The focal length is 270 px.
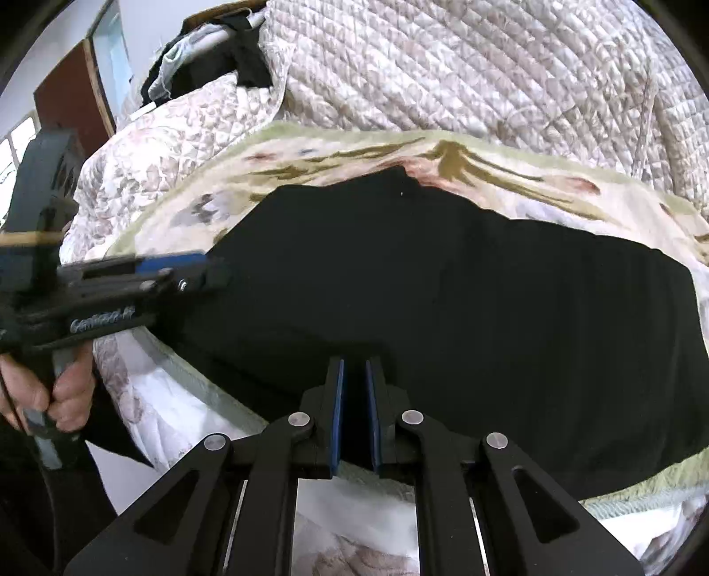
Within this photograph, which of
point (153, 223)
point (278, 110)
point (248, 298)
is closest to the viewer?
point (248, 298)

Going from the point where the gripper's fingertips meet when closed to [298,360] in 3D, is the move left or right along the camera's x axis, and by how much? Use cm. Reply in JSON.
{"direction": "left", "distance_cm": 2.9}

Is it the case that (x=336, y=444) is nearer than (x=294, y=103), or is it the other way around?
(x=336, y=444)

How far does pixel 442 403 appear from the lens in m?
0.111

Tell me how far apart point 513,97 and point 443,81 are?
0.428 feet

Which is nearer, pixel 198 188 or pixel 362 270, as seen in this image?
pixel 362 270

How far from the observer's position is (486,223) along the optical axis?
0.178 m

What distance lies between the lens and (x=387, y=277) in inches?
6.32

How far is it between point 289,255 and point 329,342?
7.8cm

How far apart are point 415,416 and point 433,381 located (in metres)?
0.044

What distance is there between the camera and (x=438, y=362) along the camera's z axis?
0.405 ft

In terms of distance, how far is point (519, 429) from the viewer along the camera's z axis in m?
0.095

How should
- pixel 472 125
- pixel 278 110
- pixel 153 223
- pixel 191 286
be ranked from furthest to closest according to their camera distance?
pixel 278 110
pixel 472 125
pixel 153 223
pixel 191 286

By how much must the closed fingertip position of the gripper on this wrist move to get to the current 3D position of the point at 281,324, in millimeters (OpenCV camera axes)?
(-41, -21, 22)

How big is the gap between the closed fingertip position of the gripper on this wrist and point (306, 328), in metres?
0.037

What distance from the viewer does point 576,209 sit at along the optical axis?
0.686 feet

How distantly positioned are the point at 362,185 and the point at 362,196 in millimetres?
19

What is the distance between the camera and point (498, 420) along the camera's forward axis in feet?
0.328

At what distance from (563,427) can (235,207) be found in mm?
354

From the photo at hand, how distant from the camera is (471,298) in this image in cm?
14.2

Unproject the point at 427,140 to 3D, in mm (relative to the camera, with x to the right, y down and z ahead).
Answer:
(110, -232, 344)

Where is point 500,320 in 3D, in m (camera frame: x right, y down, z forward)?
(0.078, 0.012, 0.130)

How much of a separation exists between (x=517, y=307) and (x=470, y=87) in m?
0.448

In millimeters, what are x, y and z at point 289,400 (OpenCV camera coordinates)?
(-30, 50, 123)

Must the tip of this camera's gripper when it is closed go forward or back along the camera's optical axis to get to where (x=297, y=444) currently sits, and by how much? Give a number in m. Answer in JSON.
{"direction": "back", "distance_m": 0.060}

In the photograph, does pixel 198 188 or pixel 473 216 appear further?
pixel 198 188

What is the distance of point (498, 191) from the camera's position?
246 mm
